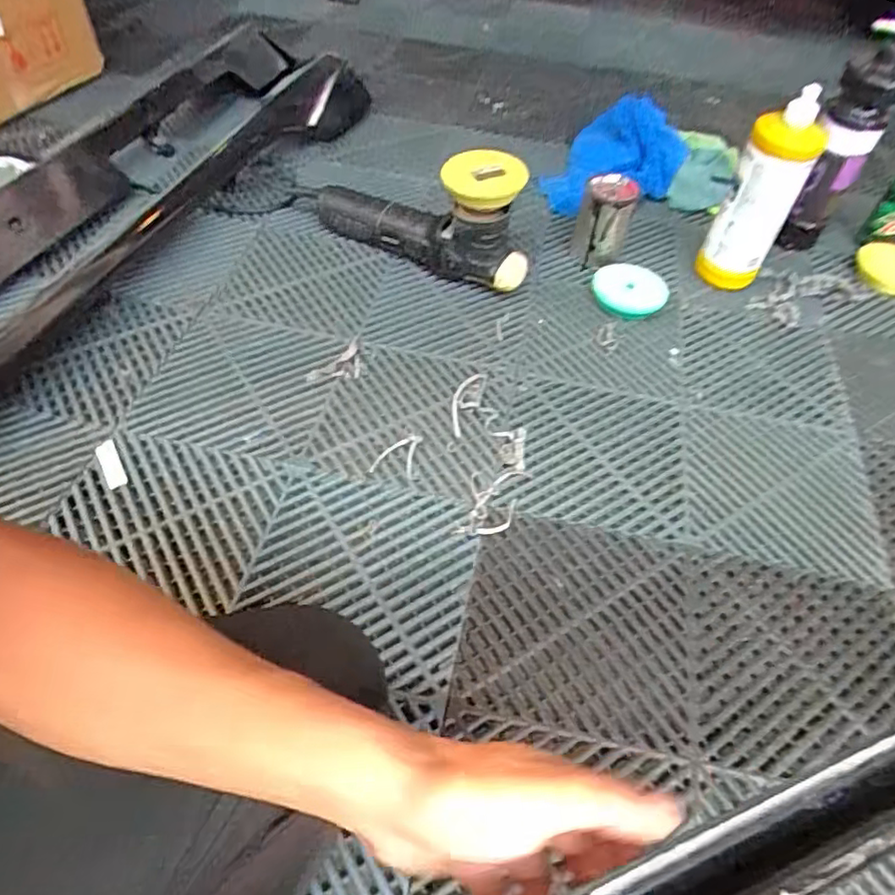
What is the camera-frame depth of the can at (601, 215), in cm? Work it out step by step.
Edges: (619, 174), (587, 269)
Real span across the view ≈ 13.9 cm
Apparent span = √((619 - 587)² + (269 - 174)²) = 100 px
Focal length ≈ 620 px
Distance = focal length × real span / apparent span = 620 × 13.9 / 100 = 86.2 cm
